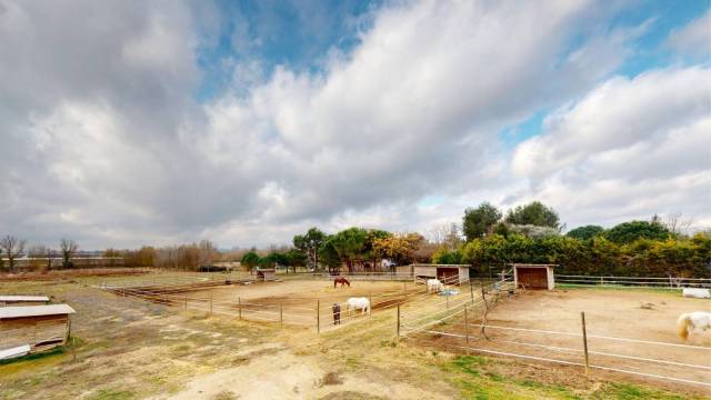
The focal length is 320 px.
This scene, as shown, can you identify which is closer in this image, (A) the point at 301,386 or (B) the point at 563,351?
(A) the point at 301,386

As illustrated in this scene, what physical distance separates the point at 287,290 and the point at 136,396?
78.0 ft

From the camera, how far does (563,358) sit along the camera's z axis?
899 cm

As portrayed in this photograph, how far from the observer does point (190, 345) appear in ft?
40.3

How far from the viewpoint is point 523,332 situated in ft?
38.5

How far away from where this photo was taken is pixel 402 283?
3303cm

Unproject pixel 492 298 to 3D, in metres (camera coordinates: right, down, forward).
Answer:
(8.41, 6.03, 19.70)

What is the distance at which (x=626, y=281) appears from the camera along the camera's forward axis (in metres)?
25.5

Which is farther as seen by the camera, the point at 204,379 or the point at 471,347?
the point at 471,347

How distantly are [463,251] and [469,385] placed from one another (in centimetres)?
2769

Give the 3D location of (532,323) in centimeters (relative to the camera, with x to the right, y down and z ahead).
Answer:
(732, 512, 1328)

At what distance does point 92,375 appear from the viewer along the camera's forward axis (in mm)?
9516

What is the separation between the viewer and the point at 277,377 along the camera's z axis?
28.3 feet

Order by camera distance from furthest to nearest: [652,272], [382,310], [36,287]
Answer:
1. [36,287]
2. [652,272]
3. [382,310]

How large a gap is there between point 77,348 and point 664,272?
3631cm

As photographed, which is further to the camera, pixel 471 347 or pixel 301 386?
pixel 471 347

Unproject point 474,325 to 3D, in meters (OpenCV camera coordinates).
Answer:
(4.54, 4.75, 12.21)

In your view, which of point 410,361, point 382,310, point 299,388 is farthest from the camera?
point 382,310

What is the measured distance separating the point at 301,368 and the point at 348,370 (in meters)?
1.39

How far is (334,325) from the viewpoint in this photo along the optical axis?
48.9ft

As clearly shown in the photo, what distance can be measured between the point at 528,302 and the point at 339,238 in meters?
30.0

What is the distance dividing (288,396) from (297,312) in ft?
37.3

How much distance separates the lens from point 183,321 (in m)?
16.9
